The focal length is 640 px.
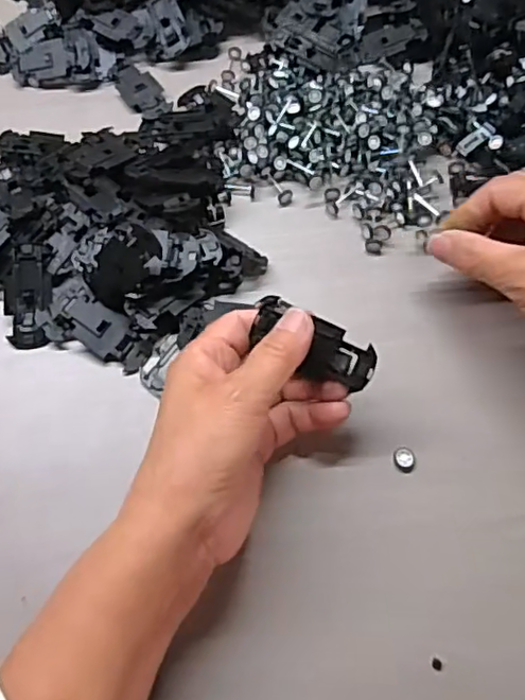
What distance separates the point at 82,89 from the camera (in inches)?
18.53

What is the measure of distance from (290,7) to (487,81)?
162 mm

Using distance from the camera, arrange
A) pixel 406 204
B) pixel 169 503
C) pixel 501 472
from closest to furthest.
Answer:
pixel 169 503 < pixel 501 472 < pixel 406 204

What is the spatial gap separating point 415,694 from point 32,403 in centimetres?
24.3

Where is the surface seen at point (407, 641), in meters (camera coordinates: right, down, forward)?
(0.066, 0.135, 0.333)

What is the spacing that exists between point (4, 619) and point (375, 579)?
186 mm

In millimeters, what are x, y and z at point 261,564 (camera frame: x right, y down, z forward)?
(-2, 107, 343)

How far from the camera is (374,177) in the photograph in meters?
0.434

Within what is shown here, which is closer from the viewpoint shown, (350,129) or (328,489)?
(328,489)

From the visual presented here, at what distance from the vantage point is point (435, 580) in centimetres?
34.3

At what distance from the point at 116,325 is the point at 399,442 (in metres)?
0.175

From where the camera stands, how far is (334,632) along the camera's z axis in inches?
13.11

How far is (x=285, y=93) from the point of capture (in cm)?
44.6

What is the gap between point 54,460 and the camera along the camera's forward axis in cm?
35.9

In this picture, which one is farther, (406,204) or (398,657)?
(406,204)

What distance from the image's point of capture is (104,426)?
367mm

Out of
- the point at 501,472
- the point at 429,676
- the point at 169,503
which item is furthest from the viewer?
the point at 501,472

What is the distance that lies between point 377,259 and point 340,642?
21.8 centimetres

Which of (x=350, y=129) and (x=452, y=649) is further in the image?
(x=350, y=129)

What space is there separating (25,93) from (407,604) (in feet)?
1.417

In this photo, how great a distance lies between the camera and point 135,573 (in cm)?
27.2

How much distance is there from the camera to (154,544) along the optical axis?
0.902ft

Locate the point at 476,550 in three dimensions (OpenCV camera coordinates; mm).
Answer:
(105, 98, 352)
